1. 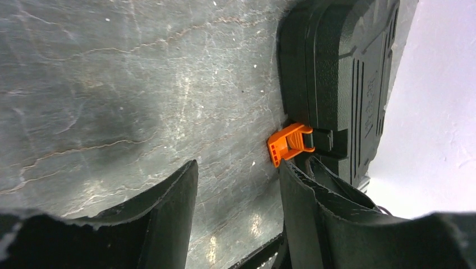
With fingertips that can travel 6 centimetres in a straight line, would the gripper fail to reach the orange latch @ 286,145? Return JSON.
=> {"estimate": true}
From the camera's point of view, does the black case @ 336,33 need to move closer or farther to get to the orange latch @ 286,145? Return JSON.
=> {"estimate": "farther"}
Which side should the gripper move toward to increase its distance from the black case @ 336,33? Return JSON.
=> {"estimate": "left"}
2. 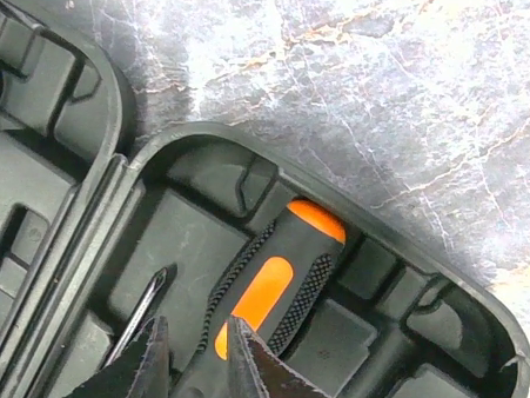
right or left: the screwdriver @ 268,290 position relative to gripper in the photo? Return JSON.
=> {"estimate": "right"}
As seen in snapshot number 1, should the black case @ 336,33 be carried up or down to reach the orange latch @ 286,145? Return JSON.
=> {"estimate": "down"}
